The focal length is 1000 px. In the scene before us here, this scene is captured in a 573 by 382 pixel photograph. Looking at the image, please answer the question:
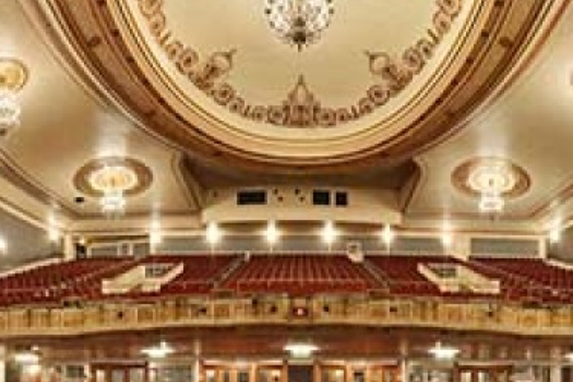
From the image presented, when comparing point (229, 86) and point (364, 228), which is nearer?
point (229, 86)

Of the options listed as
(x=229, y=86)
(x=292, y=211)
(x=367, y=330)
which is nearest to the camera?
(x=367, y=330)

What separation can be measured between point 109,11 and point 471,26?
698 centimetres

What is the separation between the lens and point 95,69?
20.4 metres

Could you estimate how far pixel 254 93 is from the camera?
79.6ft

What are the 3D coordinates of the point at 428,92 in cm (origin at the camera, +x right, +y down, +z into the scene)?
(316, -219, 2236)

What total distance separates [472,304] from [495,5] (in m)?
5.87

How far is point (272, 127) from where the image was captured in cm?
2514

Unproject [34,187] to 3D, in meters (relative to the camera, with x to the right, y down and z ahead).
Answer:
(-6.28, -0.09, 25.09)

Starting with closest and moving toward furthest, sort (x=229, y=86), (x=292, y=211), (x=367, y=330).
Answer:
(x=367, y=330), (x=229, y=86), (x=292, y=211)

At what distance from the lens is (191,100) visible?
76.3ft

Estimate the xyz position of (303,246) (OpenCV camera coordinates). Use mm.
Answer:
(477, 1581, 28411)

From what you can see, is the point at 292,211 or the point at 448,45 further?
the point at 292,211

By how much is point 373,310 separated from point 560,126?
20.8 feet

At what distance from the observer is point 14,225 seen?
25675 millimetres

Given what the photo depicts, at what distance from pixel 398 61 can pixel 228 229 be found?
8120mm

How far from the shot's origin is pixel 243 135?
24689 mm

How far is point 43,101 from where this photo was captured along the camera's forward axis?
21.2 metres

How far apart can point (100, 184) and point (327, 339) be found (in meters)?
8.10

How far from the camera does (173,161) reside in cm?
2514

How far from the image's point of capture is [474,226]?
28.7m

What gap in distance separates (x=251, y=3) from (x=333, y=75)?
10.4ft
